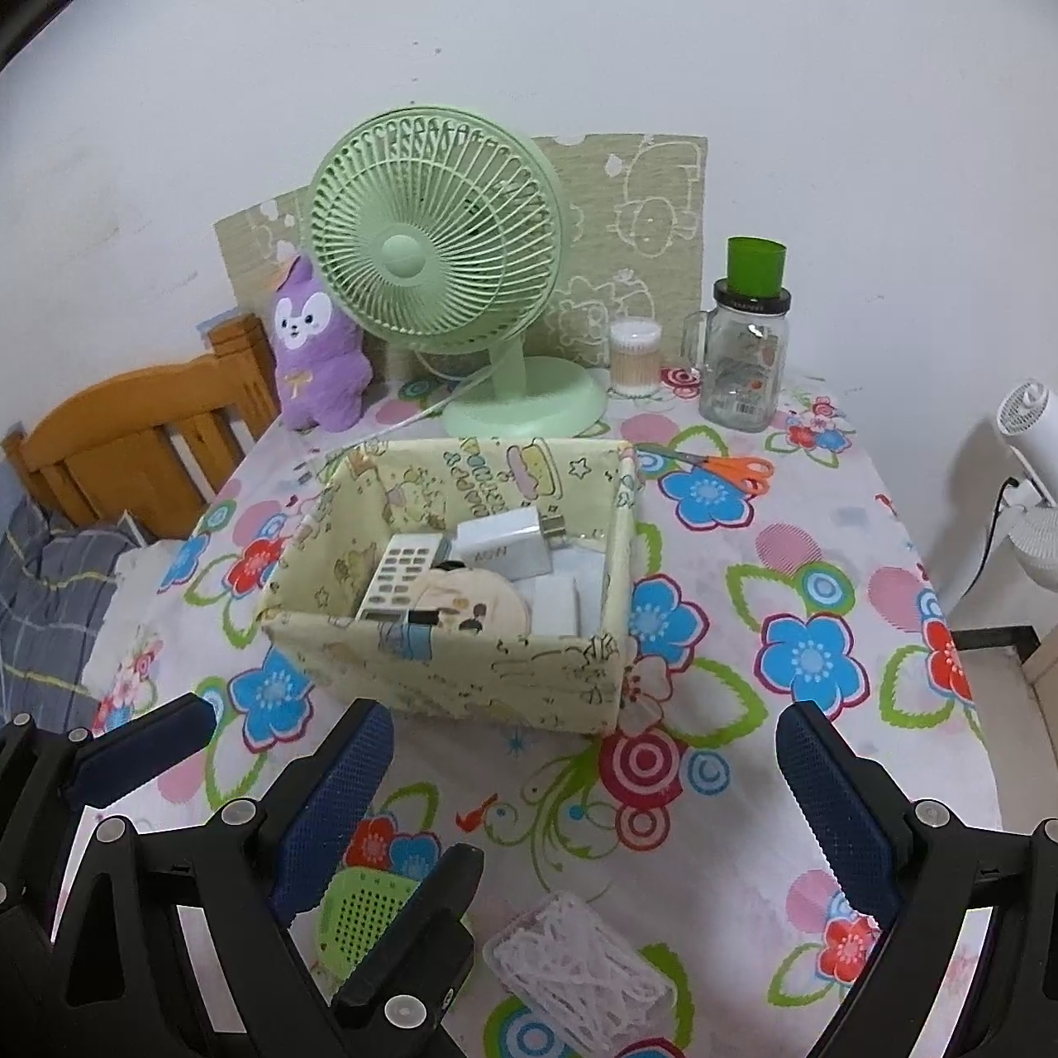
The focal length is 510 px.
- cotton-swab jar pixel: (636, 356)
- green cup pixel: (756, 269)
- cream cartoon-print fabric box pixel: (456, 670)
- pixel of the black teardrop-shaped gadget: no black teardrop-shaped gadget visible
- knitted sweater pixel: no knitted sweater in this image
